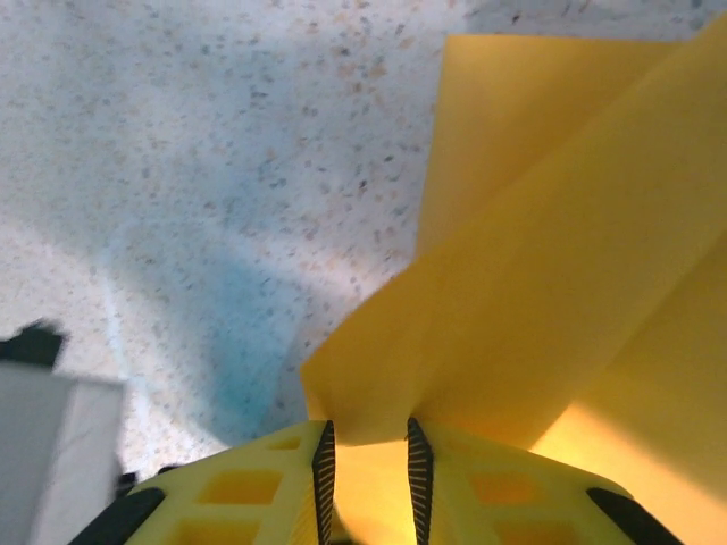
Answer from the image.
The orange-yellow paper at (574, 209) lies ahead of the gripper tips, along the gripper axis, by 1.2 cm.
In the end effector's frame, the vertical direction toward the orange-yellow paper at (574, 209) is up.
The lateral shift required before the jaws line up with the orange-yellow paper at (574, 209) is 3.8 cm to the right.
